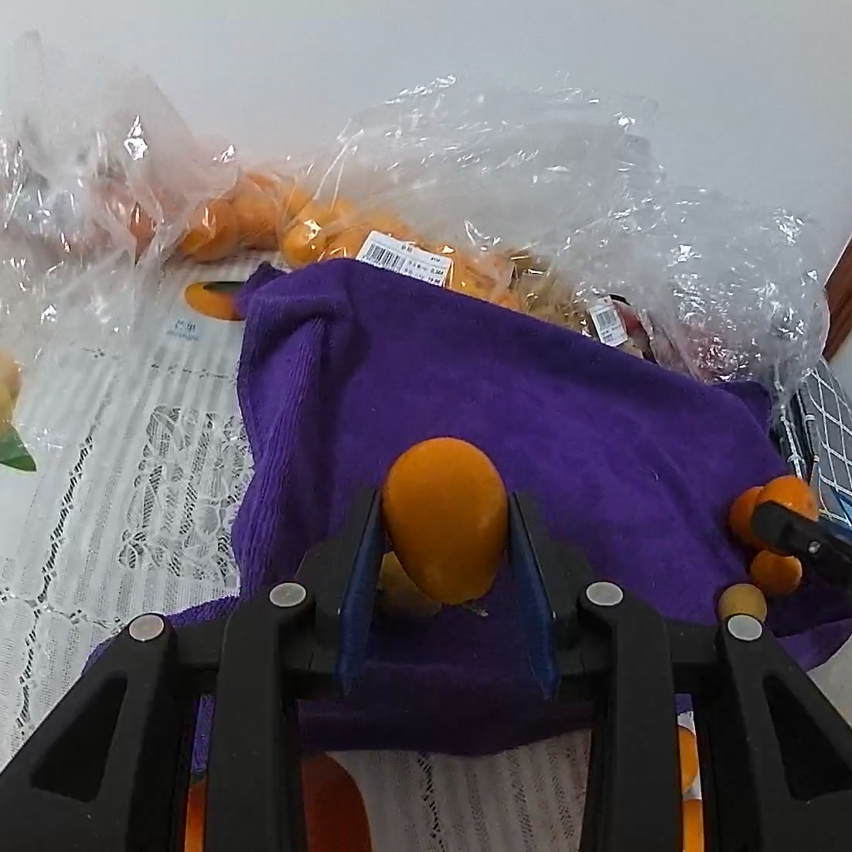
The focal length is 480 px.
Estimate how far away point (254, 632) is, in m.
0.065
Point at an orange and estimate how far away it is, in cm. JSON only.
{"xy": [444, 497], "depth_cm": 10.8}
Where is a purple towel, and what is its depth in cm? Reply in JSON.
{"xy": [359, 361], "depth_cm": 23.7}
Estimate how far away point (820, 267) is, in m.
0.295
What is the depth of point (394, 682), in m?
0.101
